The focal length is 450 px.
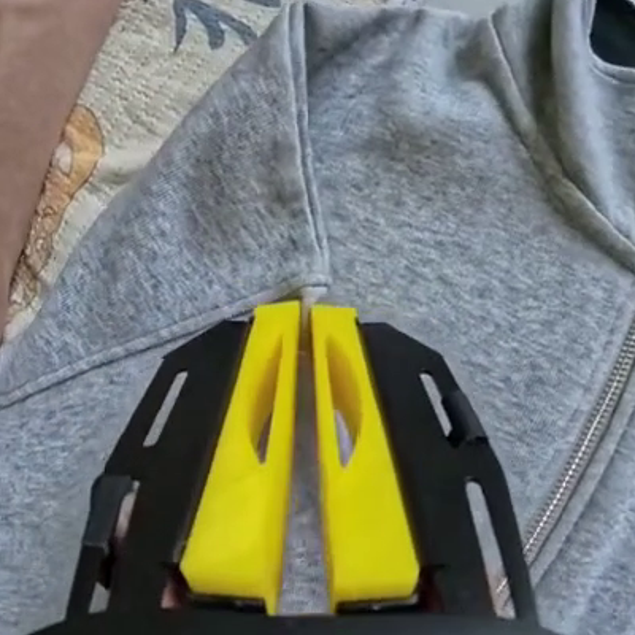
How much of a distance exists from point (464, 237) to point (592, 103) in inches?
4.48

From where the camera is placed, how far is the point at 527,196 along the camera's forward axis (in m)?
0.23

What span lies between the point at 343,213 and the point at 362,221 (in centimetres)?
1.2

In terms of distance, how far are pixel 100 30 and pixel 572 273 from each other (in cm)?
42.0

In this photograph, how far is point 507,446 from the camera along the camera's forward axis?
222 mm

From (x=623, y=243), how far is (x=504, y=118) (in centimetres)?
9.7

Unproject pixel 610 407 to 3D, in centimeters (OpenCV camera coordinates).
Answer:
(16.2, 4.9, 21.5)

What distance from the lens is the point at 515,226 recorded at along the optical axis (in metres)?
0.23

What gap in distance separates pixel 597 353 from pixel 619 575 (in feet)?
0.44

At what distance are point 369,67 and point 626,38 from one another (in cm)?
18.1

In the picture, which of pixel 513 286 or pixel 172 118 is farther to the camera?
pixel 172 118

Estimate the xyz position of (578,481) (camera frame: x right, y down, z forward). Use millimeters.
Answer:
(144, 90, 213)

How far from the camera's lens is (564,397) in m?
0.22

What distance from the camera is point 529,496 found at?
216 millimetres

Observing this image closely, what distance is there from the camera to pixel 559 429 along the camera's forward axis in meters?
0.22

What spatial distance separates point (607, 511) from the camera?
207 mm

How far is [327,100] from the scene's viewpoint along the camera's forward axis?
0.26 metres

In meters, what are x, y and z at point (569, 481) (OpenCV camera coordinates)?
(0.138, 0.089, 0.214)

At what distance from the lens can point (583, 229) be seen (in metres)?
0.22

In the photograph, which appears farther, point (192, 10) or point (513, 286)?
point (192, 10)
